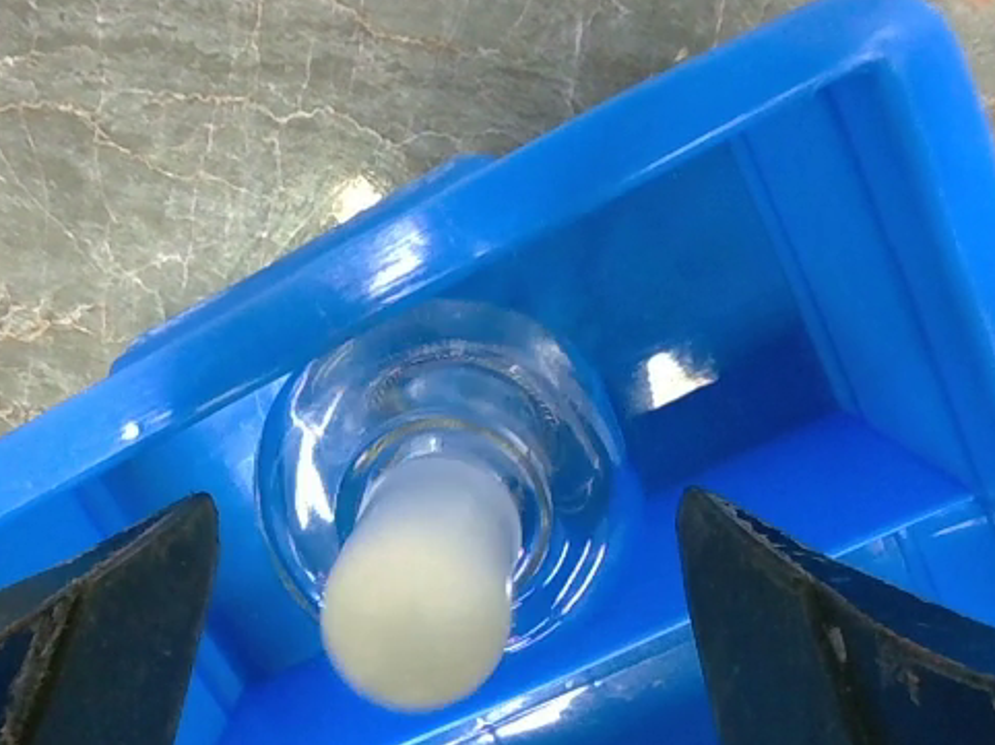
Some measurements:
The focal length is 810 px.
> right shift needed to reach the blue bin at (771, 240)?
Yes.
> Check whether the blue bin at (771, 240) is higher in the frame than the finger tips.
Yes.
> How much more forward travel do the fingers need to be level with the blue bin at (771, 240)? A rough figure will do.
7 centimeters.
